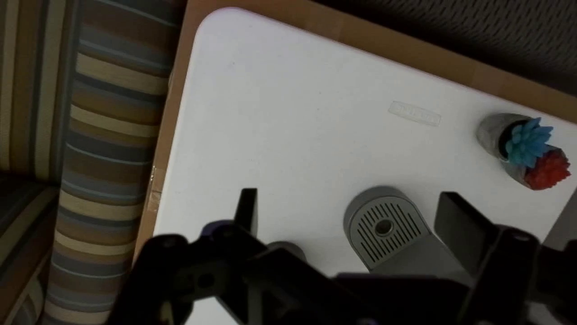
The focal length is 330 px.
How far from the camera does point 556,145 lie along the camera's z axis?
503 millimetres

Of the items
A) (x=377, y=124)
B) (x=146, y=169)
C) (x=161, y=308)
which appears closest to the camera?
(x=161, y=308)

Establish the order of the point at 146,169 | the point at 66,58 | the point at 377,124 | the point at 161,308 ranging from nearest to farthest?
the point at 161,308 < the point at 377,124 < the point at 146,169 < the point at 66,58

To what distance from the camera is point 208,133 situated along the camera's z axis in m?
0.441

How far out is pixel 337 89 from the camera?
43.9cm

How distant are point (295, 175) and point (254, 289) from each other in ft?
1.246

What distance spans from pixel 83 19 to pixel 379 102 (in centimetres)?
41.7

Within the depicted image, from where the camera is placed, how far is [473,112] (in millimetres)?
473

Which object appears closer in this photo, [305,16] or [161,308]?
[161,308]

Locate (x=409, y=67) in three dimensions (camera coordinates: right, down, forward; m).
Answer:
(0.162, -0.130, 0.444)

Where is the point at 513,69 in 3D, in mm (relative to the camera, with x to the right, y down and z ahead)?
(324, -137, 477)

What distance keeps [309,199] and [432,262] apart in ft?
0.610

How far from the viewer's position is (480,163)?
501 mm

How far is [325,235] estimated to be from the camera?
513 millimetres

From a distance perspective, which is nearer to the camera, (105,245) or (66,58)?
(105,245)

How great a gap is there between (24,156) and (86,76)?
1.159ft

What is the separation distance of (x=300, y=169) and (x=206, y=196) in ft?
0.457

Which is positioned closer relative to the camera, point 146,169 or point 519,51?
point 519,51

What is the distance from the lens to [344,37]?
0.437 meters

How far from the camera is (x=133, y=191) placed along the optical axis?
0.523m

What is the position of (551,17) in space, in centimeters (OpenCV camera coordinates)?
(34.3, -19.1, 43.1)

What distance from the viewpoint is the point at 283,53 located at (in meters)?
0.417

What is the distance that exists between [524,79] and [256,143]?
391mm
